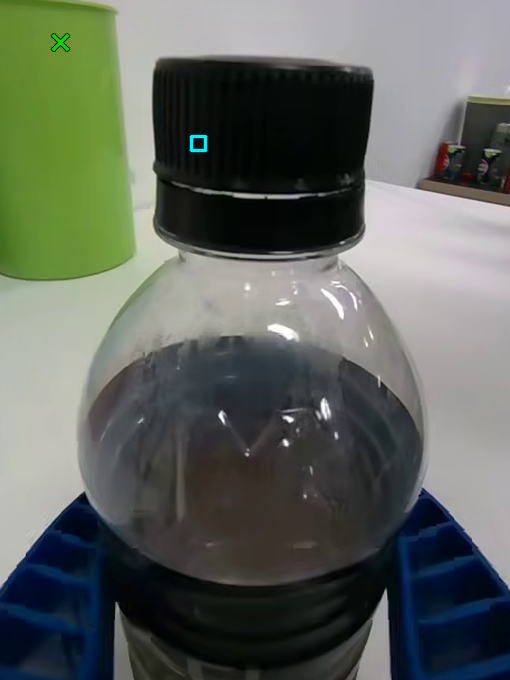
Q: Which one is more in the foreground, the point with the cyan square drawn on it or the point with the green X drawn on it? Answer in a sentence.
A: The point with the cyan square drawn on it, I think.
